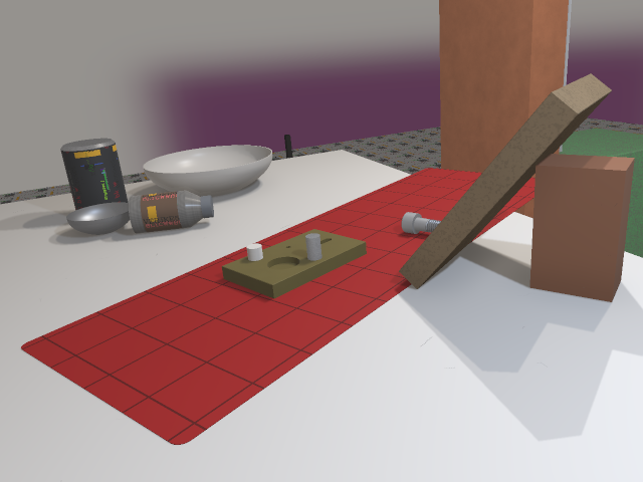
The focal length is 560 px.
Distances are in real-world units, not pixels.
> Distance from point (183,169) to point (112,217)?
Approx. 28.7 cm.
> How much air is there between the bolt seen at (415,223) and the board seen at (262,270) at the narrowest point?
Approx. 6.9 cm.
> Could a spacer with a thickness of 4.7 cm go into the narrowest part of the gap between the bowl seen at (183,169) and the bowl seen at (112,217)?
Yes.
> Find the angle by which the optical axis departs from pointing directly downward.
Approx. 70 deg.
